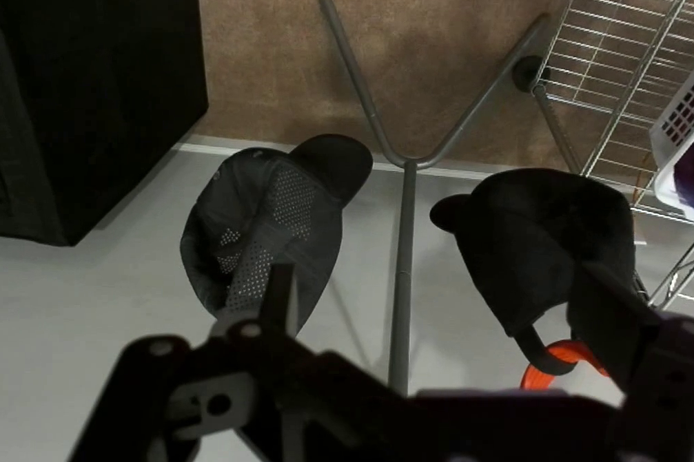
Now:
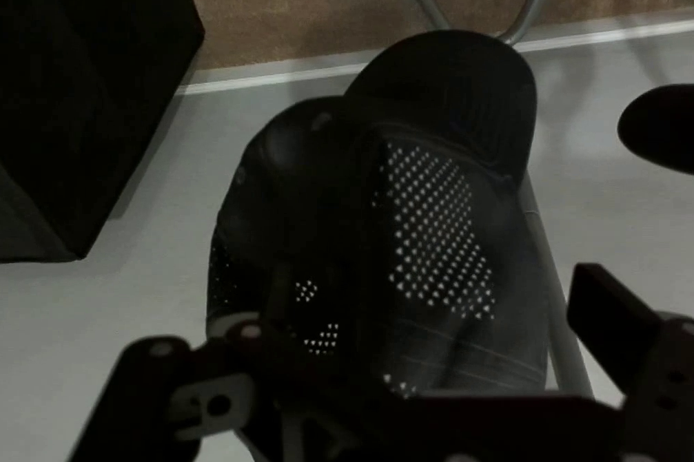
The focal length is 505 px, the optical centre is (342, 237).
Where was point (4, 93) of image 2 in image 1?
[57, 114]
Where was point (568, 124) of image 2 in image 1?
hidden
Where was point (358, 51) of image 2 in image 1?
hidden
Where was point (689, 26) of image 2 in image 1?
hidden
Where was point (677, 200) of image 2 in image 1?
hidden
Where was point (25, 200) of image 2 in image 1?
[46, 191]
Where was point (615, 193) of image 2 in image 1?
hidden
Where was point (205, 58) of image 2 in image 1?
[203, 126]
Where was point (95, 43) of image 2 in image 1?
[126, 96]
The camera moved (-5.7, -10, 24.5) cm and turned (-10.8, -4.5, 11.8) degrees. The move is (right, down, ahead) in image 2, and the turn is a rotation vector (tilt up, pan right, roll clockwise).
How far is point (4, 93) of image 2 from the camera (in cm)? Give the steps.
Same point in image 1: (57, 114)
Lens distortion: small
With the camera's turn undone = (57, 114) rotated by (10.8, 4.5, -11.8) degrees = (65, 75)
Shift in x = 65 - 4 = 61 px
Pixels from centre = 65 - 342 = -277 px
Depth = (focal length · move right - pixels from centre · move ahead) / shift = (505 · (-5.7) - (-277) · 24.5) / 61 = (-2878.5 - (-6786.5)) / 61 = 3908 / 61 = 64.1 cm
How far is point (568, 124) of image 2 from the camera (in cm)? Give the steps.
Same point in image 1: hidden, so can't triangulate
Estimated depth ≈ 94.1 cm
